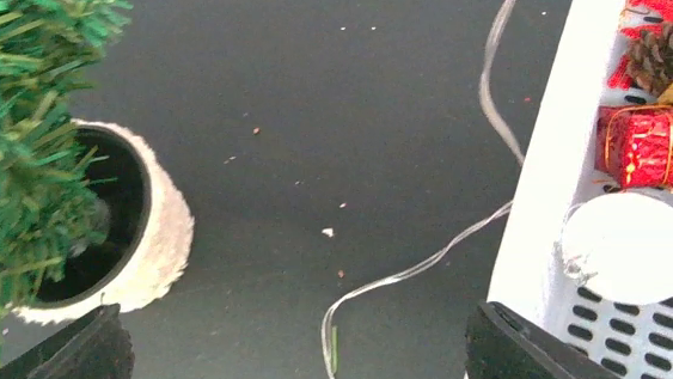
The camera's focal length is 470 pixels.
If you stood in front of the camera looking at it, would the white ball be on your right?
No
If this photo were flipped top to bottom, which half would the part of the white basket at <629, 338> appear in, right or left?
Right
